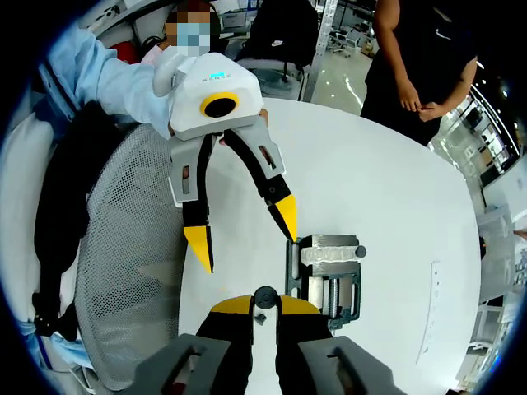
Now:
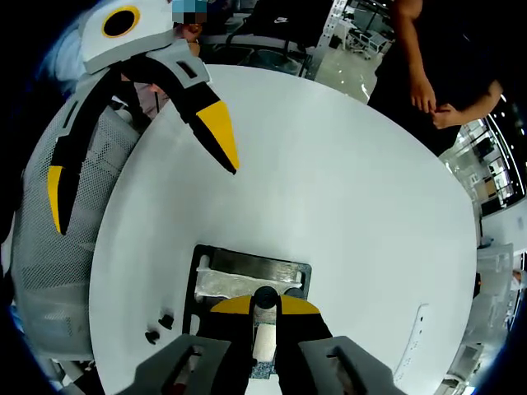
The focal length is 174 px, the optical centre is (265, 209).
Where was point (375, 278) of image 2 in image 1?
[396, 243]
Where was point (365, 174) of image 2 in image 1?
[376, 175]
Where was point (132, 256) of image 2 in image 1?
[233, 259]
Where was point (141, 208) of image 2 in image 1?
[233, 221]
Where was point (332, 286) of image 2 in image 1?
[372, 251]
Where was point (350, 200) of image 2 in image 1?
[370, 194]
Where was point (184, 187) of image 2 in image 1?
hidden
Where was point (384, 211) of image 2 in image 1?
[393, 197]
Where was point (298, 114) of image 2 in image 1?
[324, 138]
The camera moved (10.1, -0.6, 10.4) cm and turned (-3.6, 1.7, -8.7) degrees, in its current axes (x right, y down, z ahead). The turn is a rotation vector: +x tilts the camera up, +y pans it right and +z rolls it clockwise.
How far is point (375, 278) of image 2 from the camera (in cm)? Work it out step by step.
Match in image 1: (396, 243)
Lens distortion: too large to triangulate
Estimated depth ≈ 20.5 cm
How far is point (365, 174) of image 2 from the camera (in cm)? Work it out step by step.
Match in image 1: (376, 175)
Lens distortion: too large to triangulate
Estimated depth ≈ 25.3 cm
